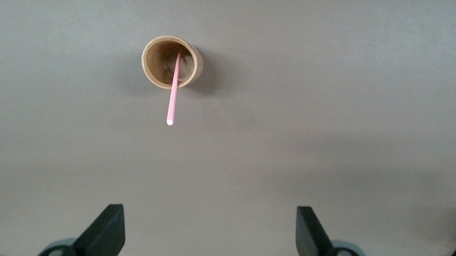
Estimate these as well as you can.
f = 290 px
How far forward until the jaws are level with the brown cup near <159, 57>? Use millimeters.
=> ~341 mm
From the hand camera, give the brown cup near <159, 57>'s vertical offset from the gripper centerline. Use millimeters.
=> 105 mm up
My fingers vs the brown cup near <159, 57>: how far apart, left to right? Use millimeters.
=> 109 mm to the left
